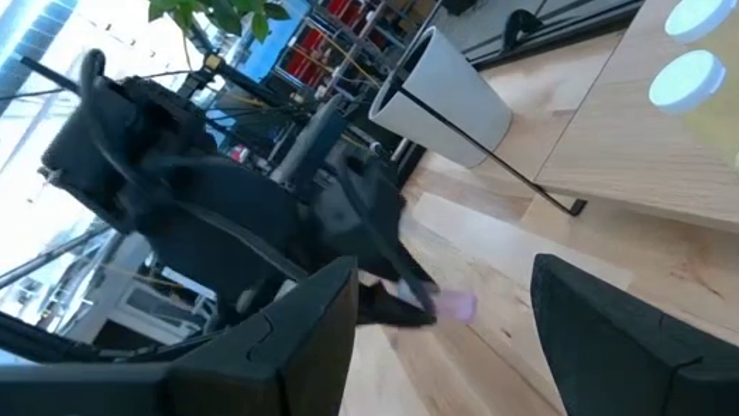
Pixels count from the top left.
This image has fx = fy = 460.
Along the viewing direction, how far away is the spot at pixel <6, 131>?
~3.766m
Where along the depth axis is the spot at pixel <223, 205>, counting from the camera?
~0.242m
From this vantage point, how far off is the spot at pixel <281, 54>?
~3.598m
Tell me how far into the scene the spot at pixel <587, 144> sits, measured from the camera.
~0.305m
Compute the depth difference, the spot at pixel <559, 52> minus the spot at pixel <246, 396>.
~0.486m
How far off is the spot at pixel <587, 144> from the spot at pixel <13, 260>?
~4.617m
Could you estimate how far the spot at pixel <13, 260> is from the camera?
~3.824m
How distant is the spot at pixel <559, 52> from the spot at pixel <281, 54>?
~3.347m
